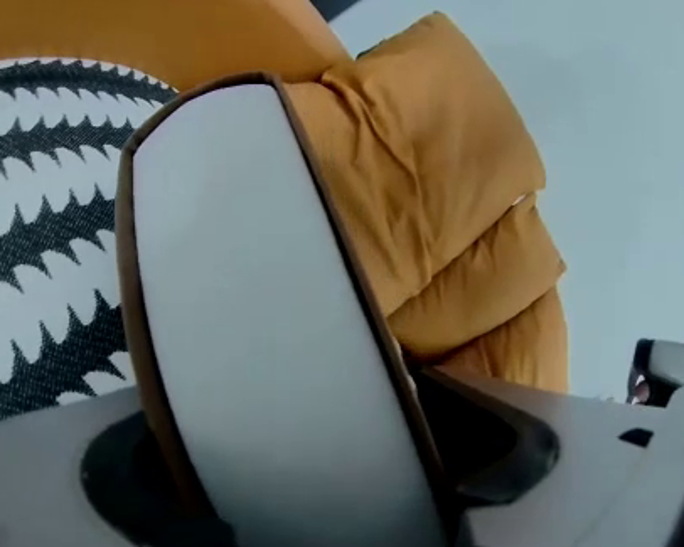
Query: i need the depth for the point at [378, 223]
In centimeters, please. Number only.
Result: 28.8
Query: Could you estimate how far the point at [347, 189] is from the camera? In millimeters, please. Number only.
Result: 261
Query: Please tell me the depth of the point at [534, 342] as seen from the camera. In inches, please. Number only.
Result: 15.9
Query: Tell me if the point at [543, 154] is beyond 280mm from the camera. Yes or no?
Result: yes
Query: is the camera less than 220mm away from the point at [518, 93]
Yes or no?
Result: no
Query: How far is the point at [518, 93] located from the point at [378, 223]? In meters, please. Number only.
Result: 0.494
